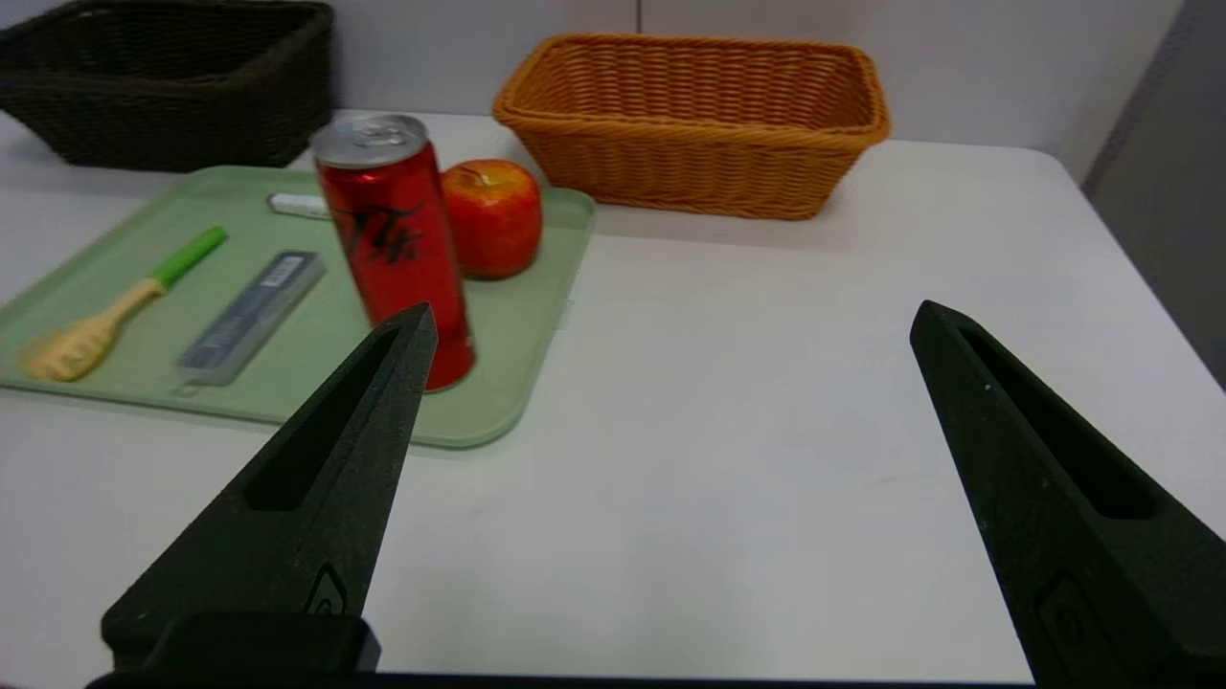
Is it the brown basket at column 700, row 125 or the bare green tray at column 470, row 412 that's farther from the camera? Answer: brown basket
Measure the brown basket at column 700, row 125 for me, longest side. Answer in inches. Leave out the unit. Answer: 11
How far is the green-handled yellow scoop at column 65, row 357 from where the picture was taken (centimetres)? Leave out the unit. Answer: 38
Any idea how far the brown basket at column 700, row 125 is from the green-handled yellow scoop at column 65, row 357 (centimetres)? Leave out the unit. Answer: 43
